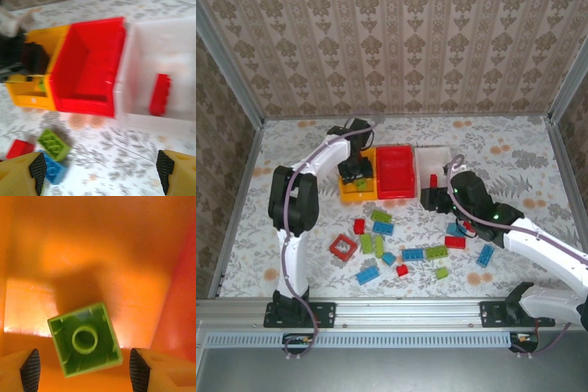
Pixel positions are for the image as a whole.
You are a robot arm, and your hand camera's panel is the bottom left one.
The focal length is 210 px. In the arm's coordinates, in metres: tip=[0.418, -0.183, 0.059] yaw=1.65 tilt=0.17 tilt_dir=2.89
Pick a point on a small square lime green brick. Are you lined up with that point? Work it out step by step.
Small square lime green brick: at (85, 339)
Going straight down, the gripper lands at: (82, 334)
Gap right in the image ≈ 0.002 m
Gap up in the image ≈ -0.005 m
Image right, in the arm's axes = (cos(yaw), sin(yaw)) = (cos(1.65), sin(1.65)) = (-0.079, 0.997)
Image up, in the arm's axes = (-sin(yaw), cos(yaw)) = (-0.997, -0.079)
Move = gap right × image right + gap up × image up = 0.002 × (-0.079, 0.997) + (-0.005) × (-0.997, -0.079) = (0.005, 0.002) m
Goal = tip + move = (0.418, -0.183) + (0.005, 0.002) = (0.423, -0.181) m
Distance to move = √(0.005² + 0.002²) = 0.005 m
Lined up (within 0.02 m)? 0.005 < 0.02, so yes
